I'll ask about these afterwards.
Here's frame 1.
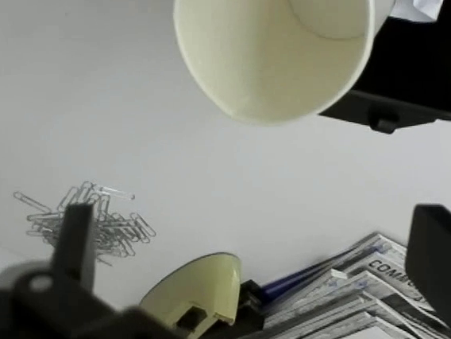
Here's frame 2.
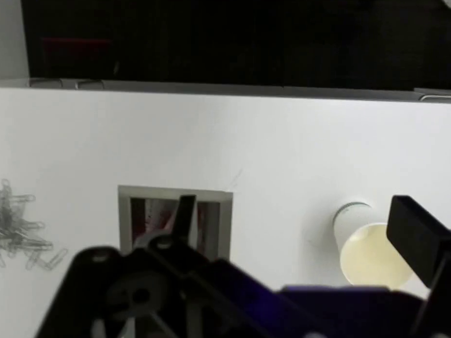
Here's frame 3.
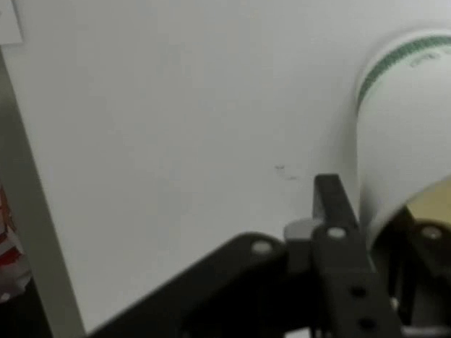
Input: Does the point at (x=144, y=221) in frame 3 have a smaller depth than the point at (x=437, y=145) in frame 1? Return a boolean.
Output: True
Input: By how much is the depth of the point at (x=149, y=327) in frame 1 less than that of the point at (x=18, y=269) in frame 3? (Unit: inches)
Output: 17.7
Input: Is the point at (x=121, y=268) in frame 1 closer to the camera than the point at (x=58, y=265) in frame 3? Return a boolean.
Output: False
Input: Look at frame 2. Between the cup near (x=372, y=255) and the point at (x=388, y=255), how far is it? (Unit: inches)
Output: 0.7
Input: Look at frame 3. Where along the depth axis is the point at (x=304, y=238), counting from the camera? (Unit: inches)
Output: 5.3
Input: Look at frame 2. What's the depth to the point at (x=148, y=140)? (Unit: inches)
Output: 18.8
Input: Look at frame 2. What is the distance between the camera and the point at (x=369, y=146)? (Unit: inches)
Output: 18.3
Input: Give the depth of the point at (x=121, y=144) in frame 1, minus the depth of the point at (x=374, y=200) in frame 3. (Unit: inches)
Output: 15.9
